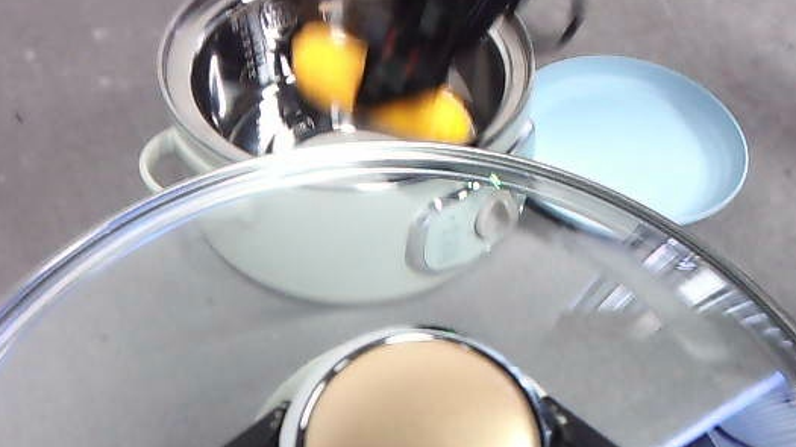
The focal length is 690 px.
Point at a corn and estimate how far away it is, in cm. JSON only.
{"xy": [422, 117], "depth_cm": 46.8}
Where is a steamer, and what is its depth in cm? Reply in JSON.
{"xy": [317, 243], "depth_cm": 41.7}
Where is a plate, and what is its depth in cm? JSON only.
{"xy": [634, 131], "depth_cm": 59.4}
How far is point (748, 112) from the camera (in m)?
0.621
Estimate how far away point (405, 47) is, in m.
0.435
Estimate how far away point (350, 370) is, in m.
0.106
